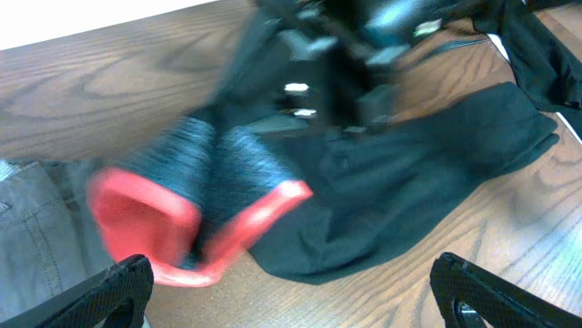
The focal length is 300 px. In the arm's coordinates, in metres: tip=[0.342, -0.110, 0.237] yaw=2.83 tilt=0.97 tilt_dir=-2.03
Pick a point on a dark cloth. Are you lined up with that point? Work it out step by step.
Dark cloth: pixel (391, 181)
Where the gripper would land if lowered vertically: (241, 305)
Error right in the picture ~ 0.189 m
Error up in the picture ~ 0.157 m
Picture right, in the arm's axes = (cos(yaw), sin(yaw)) = (cos(2.83), sin(2.83)) = (-0.952, 0.307)
Picture up, in the arm's axes = (-sin(yaw), cos(yaw)) = (-0.307, -0.952)
Move = error right * picture right + error up * picture up = 0.189 * (-0.952, 0.307) + 0.157 * (-0.307, -0.952) = (-0.228, -0.091) m
Goal = tip + move = (0.342, -0.110) + (-0.228, -0.091) = (0.114, -0.201) m
Length of the move = sqrt((-0.228)**2 + (-0.091)**2) = 0.245 m
Lined up (within 0.02 m)? 0.245 >= 0.02, so no
